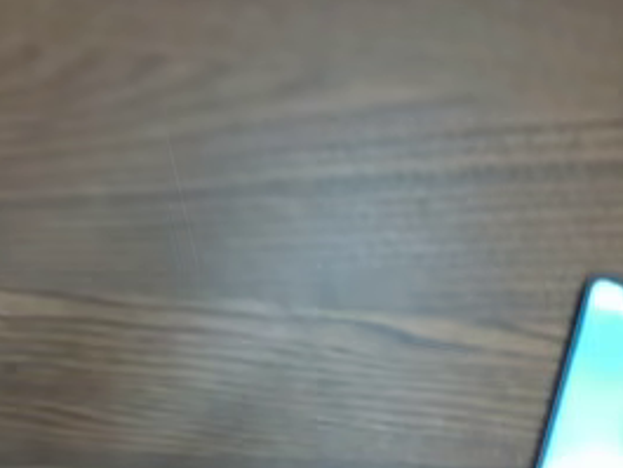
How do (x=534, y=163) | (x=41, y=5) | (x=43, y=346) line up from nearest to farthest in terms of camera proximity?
(x=43, y=346)
(x=41, y=5)
(x=534, y=163)

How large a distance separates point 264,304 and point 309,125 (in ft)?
0.311

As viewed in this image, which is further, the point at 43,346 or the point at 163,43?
the point at 163,43

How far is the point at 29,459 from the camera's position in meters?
0.351

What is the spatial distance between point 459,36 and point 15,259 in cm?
25.7

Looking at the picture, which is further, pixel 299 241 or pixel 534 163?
pixel 534 163

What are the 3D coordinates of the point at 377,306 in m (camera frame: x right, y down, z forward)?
(0.033, 0.037, 0.386)

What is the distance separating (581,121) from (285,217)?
17.3 cm

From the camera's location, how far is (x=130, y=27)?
389 mm

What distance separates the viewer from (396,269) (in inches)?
15.35

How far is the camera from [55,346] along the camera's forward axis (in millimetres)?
360

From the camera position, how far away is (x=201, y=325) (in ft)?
1.219

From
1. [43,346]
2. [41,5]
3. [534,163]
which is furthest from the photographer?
[534,163]

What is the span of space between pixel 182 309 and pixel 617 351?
0.223 meters

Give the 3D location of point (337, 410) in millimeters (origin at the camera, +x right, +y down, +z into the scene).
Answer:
(13, 87, 375)

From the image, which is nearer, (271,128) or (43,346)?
(43,346)

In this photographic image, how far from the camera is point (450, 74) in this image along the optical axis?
0.411m

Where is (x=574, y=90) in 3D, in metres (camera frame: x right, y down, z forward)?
(0.146, -0.079, 0.420)

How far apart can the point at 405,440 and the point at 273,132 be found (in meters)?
0.168

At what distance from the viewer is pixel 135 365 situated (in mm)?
364

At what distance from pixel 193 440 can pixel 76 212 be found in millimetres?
124

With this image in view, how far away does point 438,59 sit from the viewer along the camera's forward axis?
1.349ft

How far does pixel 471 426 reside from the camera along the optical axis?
384 mm
